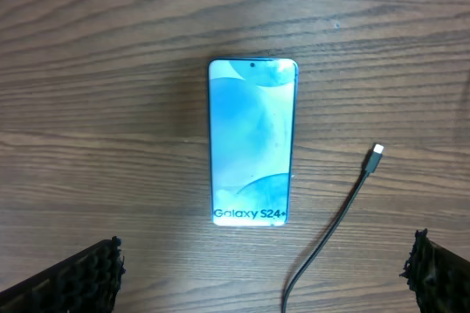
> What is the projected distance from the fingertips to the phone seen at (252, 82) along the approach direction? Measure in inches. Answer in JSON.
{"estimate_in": 6.7}
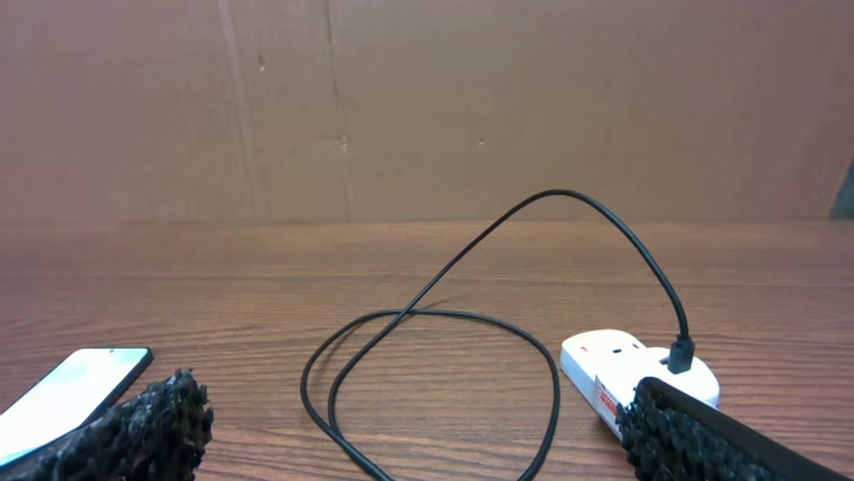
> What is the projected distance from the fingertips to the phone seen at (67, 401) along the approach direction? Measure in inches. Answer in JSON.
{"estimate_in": 7.0}
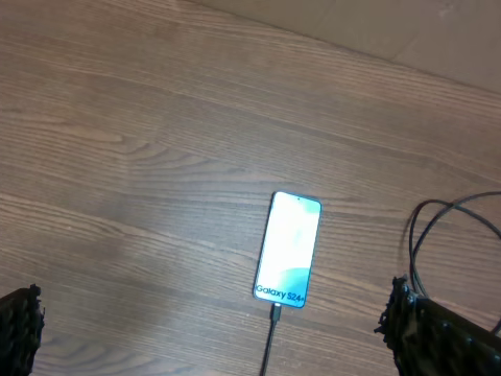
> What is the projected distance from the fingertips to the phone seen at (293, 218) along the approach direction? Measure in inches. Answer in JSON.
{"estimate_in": 14.1}
